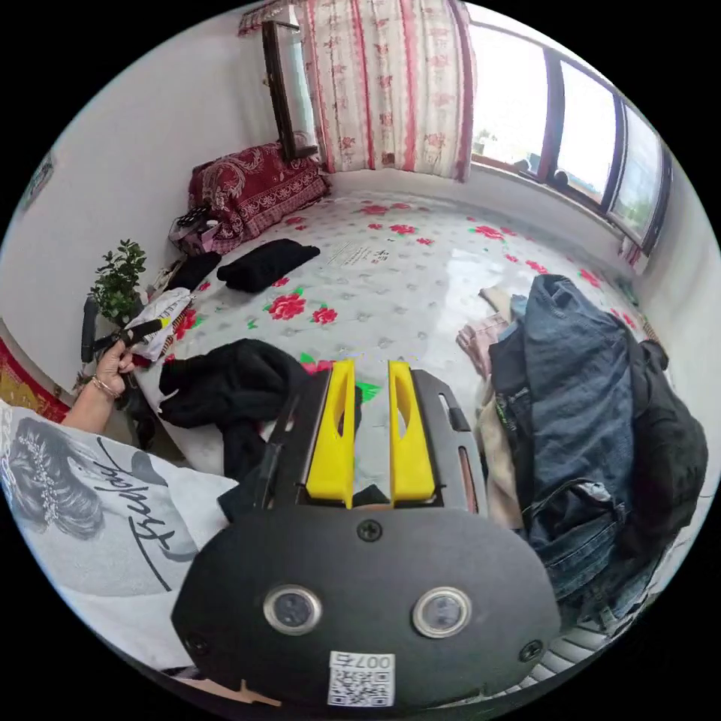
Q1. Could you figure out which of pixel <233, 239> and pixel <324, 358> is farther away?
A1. pixel <233, 239>

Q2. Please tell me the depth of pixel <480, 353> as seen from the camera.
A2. approx. 51.2 centimeters

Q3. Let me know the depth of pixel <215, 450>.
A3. approx. 44.1 centimeters

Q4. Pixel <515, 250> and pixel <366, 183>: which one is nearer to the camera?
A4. pixel <515, 250>

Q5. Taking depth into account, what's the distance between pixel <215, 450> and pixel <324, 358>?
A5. approx. 38.0 centimeters

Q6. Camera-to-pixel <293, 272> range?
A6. approx. 82.9 centimeters

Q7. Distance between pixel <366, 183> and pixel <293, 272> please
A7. approx. 124.9 centimeters

